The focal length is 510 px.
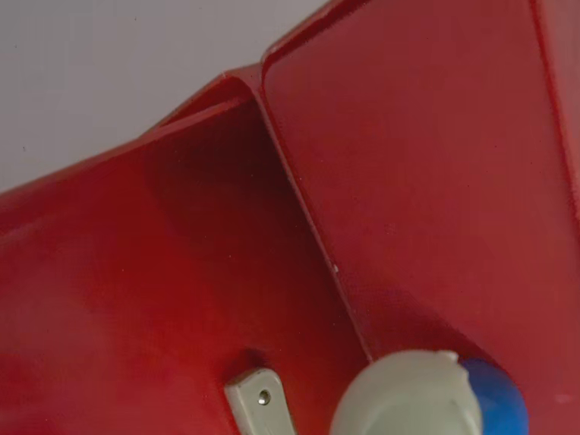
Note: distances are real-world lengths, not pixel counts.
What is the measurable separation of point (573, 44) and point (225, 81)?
8.8 cm

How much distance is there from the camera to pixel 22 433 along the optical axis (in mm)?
137

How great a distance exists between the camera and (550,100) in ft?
0.31

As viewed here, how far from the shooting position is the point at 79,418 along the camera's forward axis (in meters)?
0.14

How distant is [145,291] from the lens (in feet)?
0.52

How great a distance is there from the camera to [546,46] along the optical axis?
92 millimetres

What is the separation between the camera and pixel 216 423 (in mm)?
165

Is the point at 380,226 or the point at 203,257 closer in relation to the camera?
the point at 380,226

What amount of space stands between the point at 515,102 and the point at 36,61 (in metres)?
0.23

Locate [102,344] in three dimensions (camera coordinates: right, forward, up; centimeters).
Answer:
(-5.2, 14.9, -3.5)

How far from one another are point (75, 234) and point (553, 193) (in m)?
0.12

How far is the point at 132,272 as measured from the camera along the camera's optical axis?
0.16 m

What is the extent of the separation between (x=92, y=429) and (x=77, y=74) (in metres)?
0.17

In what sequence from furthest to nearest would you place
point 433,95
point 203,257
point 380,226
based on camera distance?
point 203,257
point 380,226
point 433,95

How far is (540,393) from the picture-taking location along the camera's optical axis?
0.12 meters

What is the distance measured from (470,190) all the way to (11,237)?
0.11 meters

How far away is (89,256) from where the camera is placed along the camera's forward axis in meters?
0.15

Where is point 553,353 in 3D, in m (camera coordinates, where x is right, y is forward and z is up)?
(0.062, 0.109, -0.030)

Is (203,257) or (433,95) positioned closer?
(433,95)

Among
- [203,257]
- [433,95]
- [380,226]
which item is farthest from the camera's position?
[203,257]

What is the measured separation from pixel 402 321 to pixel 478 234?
35 millimetres

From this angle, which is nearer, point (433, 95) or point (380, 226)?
point (433, 95)

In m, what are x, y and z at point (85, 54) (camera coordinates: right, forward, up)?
(-0.093, 0.275, 0.068)
